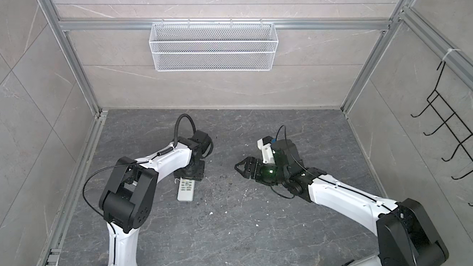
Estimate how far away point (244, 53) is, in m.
0.896
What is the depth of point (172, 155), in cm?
64.6
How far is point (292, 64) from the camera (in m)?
1.080
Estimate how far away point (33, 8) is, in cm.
84.8
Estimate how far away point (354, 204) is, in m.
0.523
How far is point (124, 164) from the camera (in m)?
0.550
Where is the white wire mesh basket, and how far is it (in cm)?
(176, 50), 89.6 cm
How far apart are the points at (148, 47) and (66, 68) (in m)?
0.403
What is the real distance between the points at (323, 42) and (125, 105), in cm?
90.3
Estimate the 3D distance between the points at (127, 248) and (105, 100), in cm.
81.3
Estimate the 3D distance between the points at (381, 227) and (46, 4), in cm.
109.5
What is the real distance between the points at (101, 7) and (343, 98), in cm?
109.3
